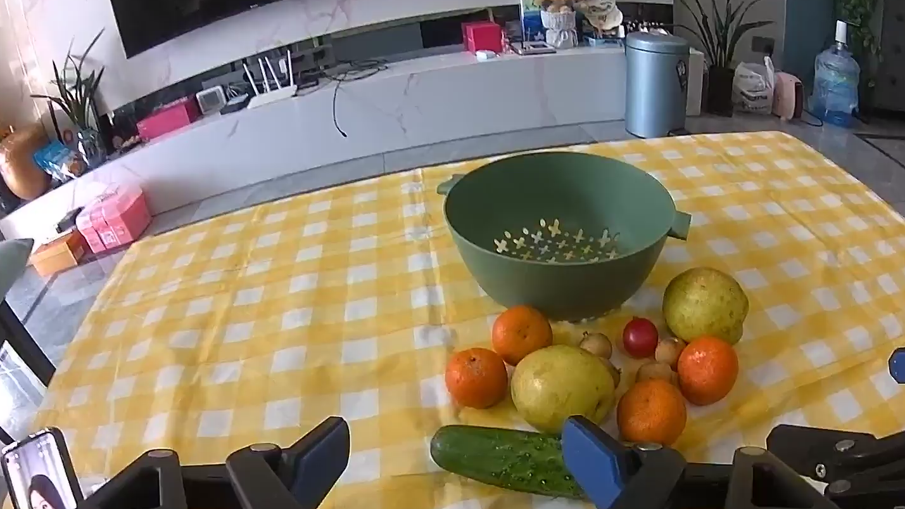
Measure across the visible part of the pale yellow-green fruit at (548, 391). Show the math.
Actual span ≈ 6.2 cm
Edges: (513, 400), (611, 375)
Apparent span = √((611 - 513)² + (400 - 375)²) = 101 px
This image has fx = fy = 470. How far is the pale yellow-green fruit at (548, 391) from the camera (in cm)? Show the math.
Depth = focal length × actual span / apparent span = 470 × 6.2 / 101 = 28.9 cm
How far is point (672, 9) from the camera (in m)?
1.685
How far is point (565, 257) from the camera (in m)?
0.453
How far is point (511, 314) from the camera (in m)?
0.346
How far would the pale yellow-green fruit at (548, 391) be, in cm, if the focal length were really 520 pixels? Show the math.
Depth = focal length × actual span / apparent span = 520 × 6.2 / 101 = 31.9 cm
